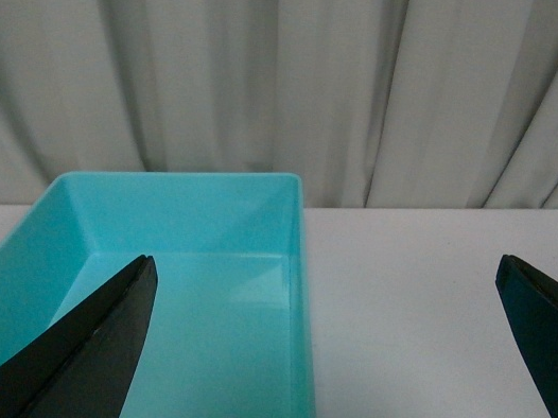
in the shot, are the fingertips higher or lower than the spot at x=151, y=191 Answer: In the shot, the fingertips appear lower than the spot at x=151, y=191.
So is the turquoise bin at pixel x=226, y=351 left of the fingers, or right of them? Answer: Left, I think.
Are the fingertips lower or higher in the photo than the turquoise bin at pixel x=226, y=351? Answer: The fingertips are higher in the photo.
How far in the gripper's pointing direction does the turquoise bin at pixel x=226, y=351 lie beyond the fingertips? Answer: 16.2 cm forward.
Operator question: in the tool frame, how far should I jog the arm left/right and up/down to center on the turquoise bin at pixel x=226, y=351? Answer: It's 5.7 cm left and 25.2 cm down.
